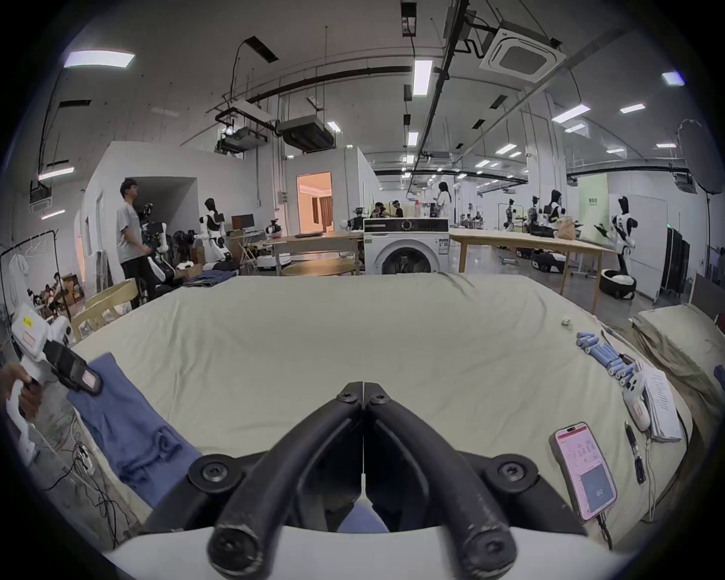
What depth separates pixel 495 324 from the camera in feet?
1.644

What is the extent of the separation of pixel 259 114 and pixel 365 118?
453.3cm

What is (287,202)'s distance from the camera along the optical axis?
6.083 meters

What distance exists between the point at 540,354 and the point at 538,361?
3.1 centimetres

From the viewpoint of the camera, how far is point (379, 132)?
255.37 inches

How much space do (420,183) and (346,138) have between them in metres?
3.256

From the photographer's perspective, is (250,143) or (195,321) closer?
(195,321)

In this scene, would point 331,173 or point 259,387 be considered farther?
point 331,173

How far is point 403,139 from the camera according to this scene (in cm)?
650.1

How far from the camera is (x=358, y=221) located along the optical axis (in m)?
2.743

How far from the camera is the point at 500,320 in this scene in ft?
1.678

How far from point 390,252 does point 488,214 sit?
21.991ft

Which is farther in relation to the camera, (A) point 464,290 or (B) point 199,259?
(B) point 199,259

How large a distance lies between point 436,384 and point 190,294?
3.657 ft

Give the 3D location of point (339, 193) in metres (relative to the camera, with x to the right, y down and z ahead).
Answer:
(-0.682, -2.854, 5.923)

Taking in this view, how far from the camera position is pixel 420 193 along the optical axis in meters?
7.057

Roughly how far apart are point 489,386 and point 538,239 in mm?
1619

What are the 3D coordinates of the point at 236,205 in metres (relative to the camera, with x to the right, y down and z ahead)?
(-3.404, -2.303, 4.904)

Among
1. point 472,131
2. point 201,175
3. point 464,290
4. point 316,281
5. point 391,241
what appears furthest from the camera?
point 472,131

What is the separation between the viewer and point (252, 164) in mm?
5142

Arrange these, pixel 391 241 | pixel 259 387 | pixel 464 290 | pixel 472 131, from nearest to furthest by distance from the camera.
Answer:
pixel 259 387 → pixel 464 290 → pixel 391 241 → pixel 472 131

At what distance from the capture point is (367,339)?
488 millimetres

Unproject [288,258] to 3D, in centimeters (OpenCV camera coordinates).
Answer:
(-144.3, -61.9, 402.2)
